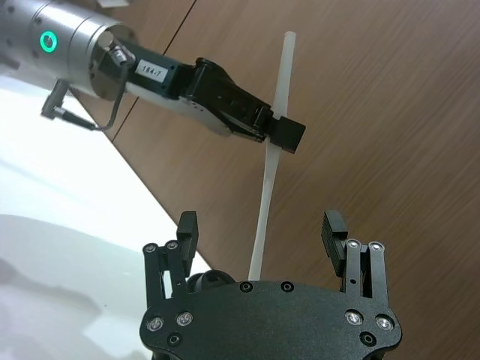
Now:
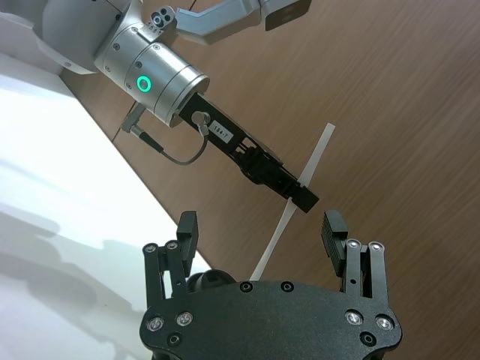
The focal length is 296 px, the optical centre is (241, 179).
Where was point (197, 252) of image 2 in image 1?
[197, 252]
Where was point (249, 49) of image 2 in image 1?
[249, 48]
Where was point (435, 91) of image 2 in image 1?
[435, 91]
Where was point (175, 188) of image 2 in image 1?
[174, 188]
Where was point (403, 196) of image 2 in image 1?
[403, 196]
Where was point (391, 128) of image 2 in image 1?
[391, 128]
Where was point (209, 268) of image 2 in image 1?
[209, 268]
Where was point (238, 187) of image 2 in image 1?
[238, 187]
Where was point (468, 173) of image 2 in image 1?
[468, 174]
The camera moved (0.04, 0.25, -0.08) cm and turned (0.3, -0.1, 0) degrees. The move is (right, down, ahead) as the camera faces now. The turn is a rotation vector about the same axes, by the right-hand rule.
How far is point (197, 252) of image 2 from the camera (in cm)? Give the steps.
Same point in image 1: (197, 252)
Lens distortion: small
With the camera's turn undone = (197, 252) rotated by (-0.3, 0.1, 0) degrees = (197, 254)
Parallax in y = 254 - 252 = 2 px, too small to triangulate
Depth by eye ≈ 56.6 cm
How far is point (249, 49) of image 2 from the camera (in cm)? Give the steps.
Same point in image 1: (249, 48)
Lens distortion: small
With the camera's turn undone = (249, 48) rotated by (-0.3, 0.1, 0) degrees = (249, 50)
Parallax in y = 50 - 49 = 1 px, too small to triangulate
Depth by eye ≈ 57.7 cm
